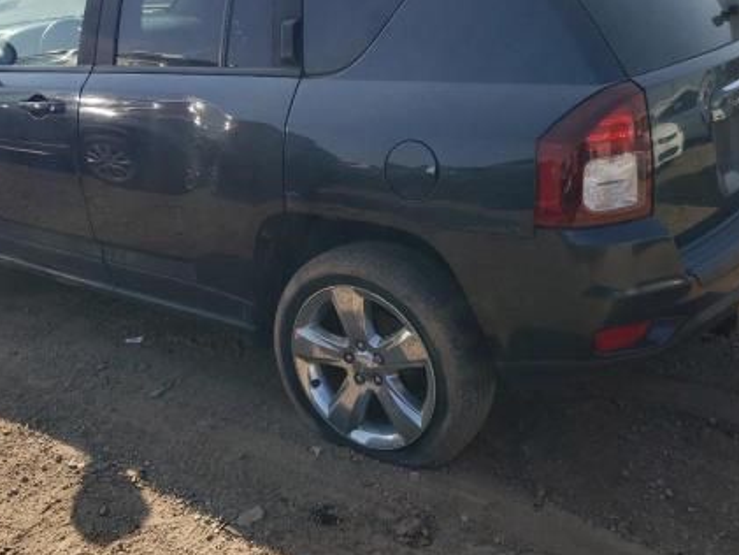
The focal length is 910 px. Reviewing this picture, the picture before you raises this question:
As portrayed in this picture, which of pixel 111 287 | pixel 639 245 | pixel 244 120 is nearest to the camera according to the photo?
pixel 639 245

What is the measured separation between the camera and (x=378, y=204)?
275cm

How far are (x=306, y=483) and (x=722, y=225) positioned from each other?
159 cm

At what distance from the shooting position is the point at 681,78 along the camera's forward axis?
2.64 meters

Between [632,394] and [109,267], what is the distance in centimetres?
211

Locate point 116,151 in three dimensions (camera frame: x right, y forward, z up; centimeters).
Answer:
(-95, 335, 47)

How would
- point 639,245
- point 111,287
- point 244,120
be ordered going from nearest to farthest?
point 639,245 < point 244,120 < point 111,287

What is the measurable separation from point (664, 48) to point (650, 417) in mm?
1356

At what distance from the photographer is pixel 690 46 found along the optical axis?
279 centimetres

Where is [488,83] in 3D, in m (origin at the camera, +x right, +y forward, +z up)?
(0.34, 2.56, 0.55)

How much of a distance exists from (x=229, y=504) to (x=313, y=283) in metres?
0.78

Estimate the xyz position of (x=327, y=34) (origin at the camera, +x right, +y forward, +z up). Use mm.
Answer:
(-135, 2872, 779)

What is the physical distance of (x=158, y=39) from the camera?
3294mm

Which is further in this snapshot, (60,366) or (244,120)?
(60,366)

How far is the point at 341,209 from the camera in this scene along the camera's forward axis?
285cm

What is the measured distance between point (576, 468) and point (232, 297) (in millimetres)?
1345

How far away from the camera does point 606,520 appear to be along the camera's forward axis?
285 centimetres

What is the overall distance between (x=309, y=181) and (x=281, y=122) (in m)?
0.22

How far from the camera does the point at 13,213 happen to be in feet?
12.8

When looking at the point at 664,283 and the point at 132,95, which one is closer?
the point at 664,283

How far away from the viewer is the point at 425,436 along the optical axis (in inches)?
119

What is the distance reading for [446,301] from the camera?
2.81m

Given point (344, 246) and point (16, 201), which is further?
point (16, 201)
